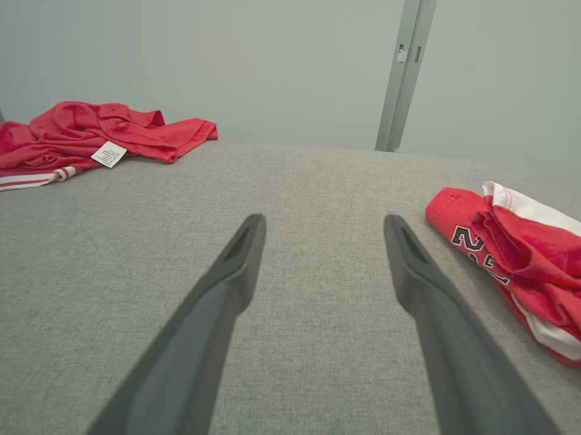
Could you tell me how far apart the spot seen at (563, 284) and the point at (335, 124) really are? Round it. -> 64cm
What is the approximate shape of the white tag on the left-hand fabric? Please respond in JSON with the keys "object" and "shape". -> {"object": "white tag", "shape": "rectangular"}
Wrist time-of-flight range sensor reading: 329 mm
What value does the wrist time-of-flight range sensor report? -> The wrist time-of-flight range sensor reports 329 mm.
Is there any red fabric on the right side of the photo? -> Yes, there is red fabric on the right side of the photo.
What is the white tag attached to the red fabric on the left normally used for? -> Such a tag is normally used to give information about a garment, such as its care instructions or materials.
